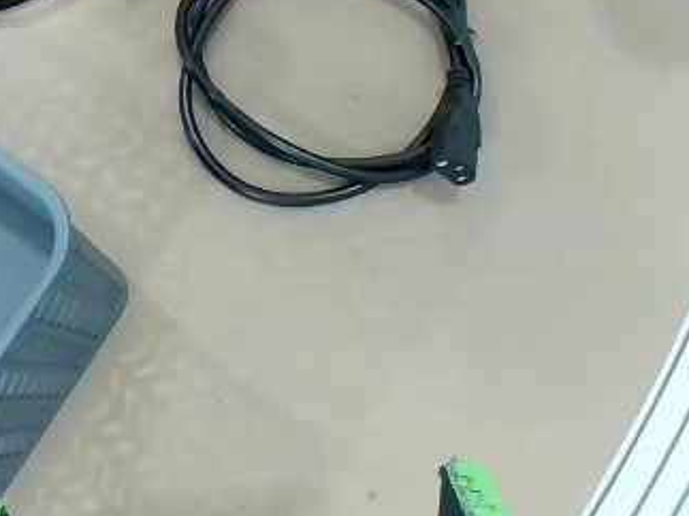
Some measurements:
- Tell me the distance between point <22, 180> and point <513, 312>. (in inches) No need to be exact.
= 9
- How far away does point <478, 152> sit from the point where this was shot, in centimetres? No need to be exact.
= 35
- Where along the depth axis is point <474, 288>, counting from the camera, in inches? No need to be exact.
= 15
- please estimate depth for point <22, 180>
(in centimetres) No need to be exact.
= 25
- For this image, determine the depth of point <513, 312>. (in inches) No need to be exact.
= 15
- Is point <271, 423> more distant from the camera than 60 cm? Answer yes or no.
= No.
